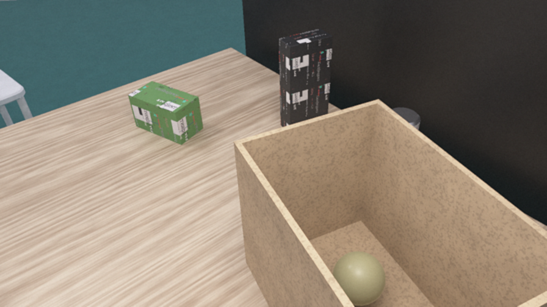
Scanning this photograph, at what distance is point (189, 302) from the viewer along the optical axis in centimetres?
59.4

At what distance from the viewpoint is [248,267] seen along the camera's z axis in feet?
2.089

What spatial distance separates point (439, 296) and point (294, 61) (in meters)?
0.450

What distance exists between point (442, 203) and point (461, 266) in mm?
75

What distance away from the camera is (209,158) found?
0.834 meters

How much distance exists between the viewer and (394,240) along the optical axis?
620 mm

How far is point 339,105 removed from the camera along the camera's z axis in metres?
1.038

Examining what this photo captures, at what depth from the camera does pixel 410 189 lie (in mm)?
550

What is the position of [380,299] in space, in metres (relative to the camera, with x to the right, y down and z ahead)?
(0.141, 0.194, 0.586)

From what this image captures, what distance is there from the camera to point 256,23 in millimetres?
1170

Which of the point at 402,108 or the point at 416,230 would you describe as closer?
the point at 416,230

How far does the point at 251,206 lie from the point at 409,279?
0.258m

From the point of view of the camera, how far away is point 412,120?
0.681 m

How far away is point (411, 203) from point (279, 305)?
0.207 m

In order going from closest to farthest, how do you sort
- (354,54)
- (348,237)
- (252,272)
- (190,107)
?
(252,272) → (348,237) → (190,107) → (354,54)

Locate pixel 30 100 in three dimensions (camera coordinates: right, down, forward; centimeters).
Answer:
(-137.5, -30.2, 250.1)

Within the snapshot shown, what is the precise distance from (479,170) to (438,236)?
1.114ft

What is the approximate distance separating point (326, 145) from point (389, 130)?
8.0cm

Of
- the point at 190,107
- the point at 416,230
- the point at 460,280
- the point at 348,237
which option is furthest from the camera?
the point at 190,107

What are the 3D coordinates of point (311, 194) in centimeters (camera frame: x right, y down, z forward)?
(5.2, 5.6, 60.9)

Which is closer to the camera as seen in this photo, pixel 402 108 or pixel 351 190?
pixel 351 190

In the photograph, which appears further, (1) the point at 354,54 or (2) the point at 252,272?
(1) the point at 354,54

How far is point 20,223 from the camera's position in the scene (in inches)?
28.16
